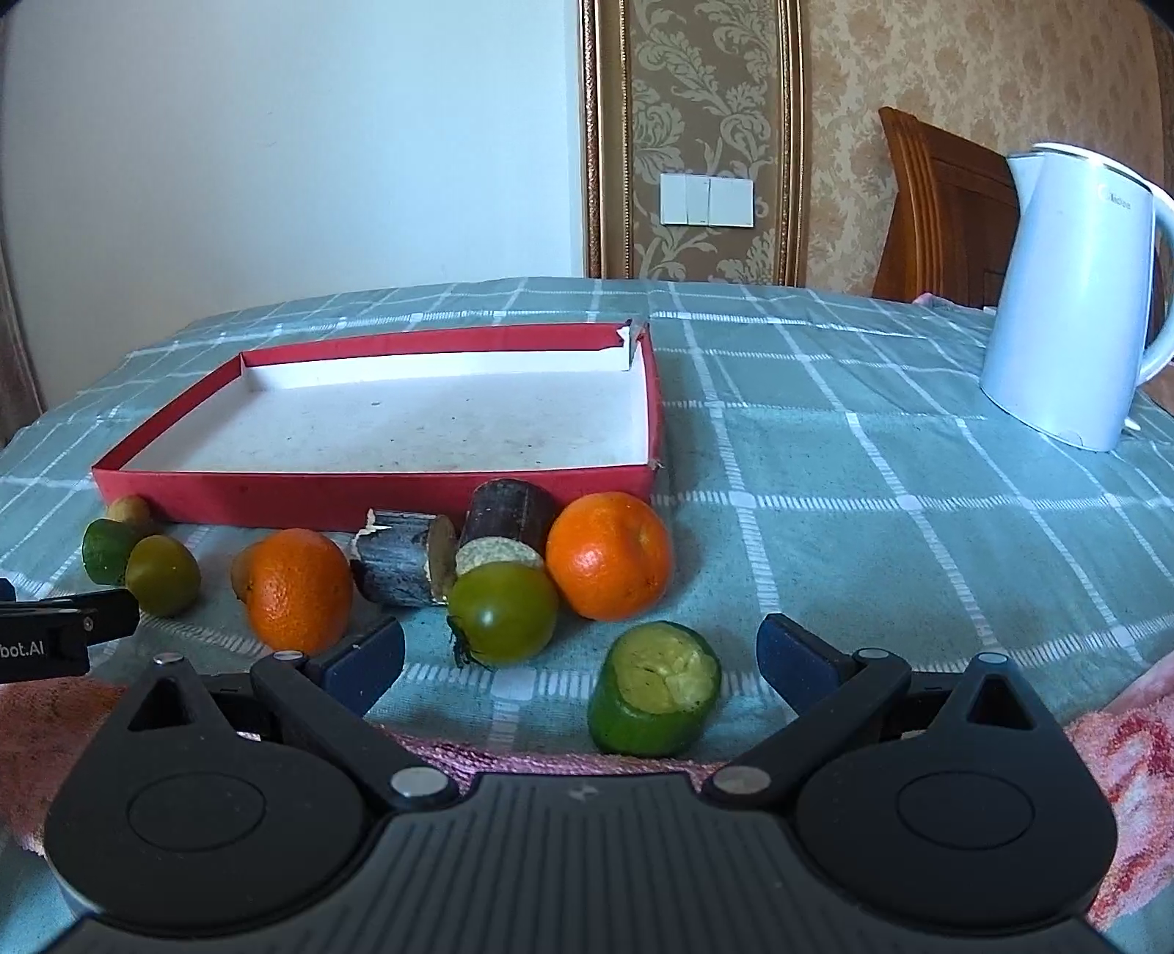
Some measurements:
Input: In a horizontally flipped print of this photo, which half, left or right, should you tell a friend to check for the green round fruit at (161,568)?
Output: right
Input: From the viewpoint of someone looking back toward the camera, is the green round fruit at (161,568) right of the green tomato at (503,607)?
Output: yes
